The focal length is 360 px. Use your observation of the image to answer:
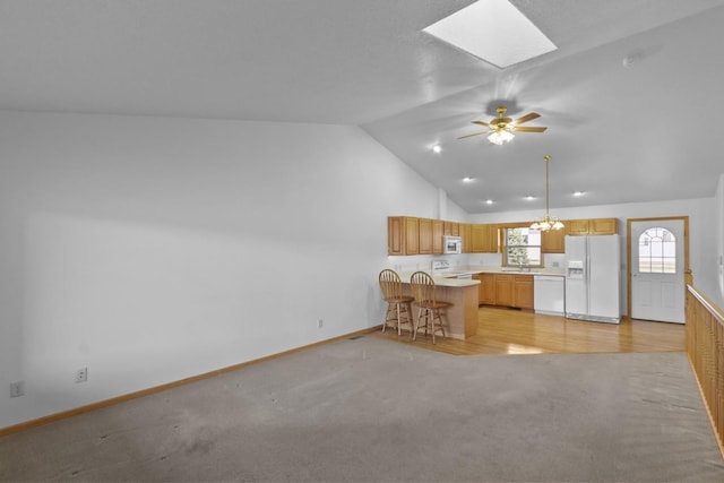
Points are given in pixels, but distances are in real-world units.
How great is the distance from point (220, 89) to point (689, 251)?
7626 mm

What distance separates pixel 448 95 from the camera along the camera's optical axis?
3.96m

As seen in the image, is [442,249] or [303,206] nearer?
[303,206]

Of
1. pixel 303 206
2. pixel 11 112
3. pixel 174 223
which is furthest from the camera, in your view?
pixel 303 206

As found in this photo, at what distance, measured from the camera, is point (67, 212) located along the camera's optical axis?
303 centimetres

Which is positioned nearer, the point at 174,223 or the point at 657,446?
the point at 657,446

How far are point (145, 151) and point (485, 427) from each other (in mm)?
3857

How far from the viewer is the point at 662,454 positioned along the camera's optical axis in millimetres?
2350

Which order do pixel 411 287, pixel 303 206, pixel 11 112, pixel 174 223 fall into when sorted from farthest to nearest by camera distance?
pixel 411 287 > pixel 303 206 > pixel 174 223 > pixel 11 112

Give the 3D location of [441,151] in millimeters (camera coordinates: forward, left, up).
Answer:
(5859, -1307, 1483)

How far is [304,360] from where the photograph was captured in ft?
14.3

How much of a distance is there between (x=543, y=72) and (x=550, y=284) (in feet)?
15.2

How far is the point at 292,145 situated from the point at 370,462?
3.73 meters

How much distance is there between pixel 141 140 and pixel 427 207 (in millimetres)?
5062

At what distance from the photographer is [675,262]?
20.5 ft

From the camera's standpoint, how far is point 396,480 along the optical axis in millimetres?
2113

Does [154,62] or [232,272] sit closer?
[154,62]

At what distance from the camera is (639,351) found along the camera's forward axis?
4.62 m

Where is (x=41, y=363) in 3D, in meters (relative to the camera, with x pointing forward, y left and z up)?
(2.89, 2.59, -0.99)

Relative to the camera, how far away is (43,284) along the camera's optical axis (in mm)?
2902

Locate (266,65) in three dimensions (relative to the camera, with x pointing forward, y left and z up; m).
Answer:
(2.64, 0.70, 1.30)

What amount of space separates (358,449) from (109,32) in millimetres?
2909

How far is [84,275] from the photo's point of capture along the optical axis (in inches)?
122
